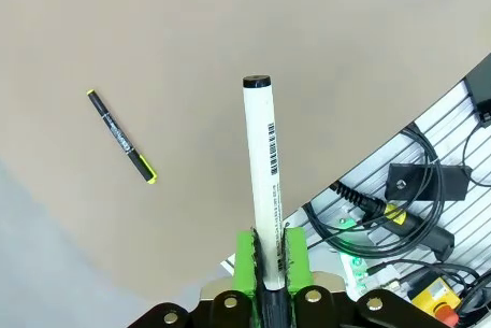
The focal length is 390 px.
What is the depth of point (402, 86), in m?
0.414
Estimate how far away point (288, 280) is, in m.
0.116
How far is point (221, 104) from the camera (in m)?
0.433
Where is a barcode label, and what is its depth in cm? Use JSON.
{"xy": [272, 126], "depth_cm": 12.7}
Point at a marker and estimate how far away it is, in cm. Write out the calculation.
Pixel: (138, 159)
Opposite edges: (88, 92), (155, 182)
Size in pixels = √((155 − 88)² + (182 − 92)²) = 112 px
Physical size ≈ 13.5 cm
Depth = focal length × physical size / size in pixels = 390 × 13.5 / 112 = 47.0 cm
